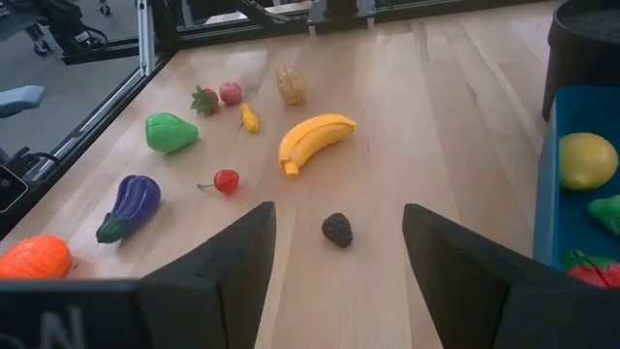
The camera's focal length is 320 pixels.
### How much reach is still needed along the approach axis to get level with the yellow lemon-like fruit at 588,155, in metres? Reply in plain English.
Depth-wise, along the approach, the yellow lemon-like fruit at 588,155 lies in front of the fingers by 0.126 metres.

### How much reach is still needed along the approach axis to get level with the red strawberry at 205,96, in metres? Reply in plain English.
Depth-wise, along the approach, the red strawberry at 205,96 lies in front of the fingers by 0.352 metres.

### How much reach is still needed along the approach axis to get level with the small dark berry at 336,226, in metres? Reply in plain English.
Depth-wise, along the approach, the small dark berry at 336,226 lies in front of the fingers by 0.128 metres.

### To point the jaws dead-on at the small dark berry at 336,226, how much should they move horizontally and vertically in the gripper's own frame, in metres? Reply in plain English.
The sideways and vertical offset from the gripper's axis to the small dark berry at 336,226 is 0.012 metres right and 0.074 metres down.

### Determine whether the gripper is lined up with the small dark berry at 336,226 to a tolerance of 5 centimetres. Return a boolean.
False

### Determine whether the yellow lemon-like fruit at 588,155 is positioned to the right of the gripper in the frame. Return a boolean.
True

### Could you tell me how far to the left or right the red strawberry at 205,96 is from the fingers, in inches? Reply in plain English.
The side-to-side move that centers the gripper on the red strawberry at 205,96 is 6.1 inches left.

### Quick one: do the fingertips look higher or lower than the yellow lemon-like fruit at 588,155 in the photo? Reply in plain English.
The fingertips are lower in the photo.

